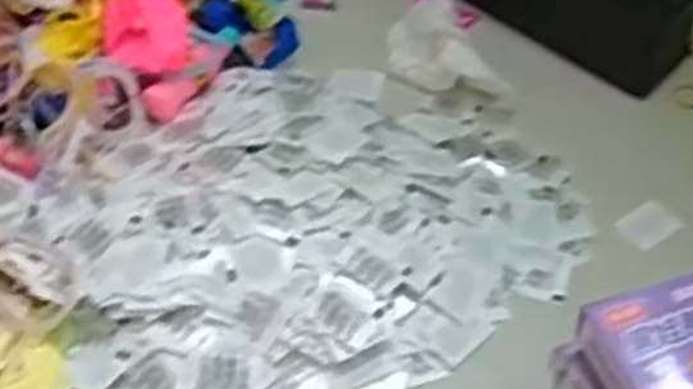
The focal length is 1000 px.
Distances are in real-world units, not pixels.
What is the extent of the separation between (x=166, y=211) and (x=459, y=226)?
0.486ft

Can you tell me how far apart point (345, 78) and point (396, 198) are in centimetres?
11.8

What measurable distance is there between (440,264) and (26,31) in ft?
0.858

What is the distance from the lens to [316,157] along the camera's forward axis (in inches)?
20.17

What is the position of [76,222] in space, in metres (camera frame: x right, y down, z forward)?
(-0.132, 0.014, 0.500)

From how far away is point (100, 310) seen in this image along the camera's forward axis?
0.477 metres

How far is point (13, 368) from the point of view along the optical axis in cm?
45.7

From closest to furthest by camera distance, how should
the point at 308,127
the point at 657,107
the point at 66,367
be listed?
the point at 66,367 → the point at 308,127 → the point at 657,107

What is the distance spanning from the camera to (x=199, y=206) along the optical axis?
0.497 metres

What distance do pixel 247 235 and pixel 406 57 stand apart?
0.552 feet

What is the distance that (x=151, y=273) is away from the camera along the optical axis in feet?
1.558

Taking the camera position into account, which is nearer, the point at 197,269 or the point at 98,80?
the point at 197,269

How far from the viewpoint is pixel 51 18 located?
56.0 centimetres

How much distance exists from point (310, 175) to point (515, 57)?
0.596ft

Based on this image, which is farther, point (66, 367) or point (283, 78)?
point (283, 78)

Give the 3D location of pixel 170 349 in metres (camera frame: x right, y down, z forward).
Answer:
(-0.081, 0.072, 0.470)

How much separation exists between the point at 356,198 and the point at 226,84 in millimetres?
114

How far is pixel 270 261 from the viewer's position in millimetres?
481

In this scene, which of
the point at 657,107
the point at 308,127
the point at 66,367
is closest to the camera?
the point at 66,367

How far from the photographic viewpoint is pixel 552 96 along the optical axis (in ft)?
1.947

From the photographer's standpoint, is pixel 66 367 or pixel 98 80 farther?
pixel 98 80

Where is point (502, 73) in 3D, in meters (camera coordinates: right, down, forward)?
(0.095, -0.074, 0.603)

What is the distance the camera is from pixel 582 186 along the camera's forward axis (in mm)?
546
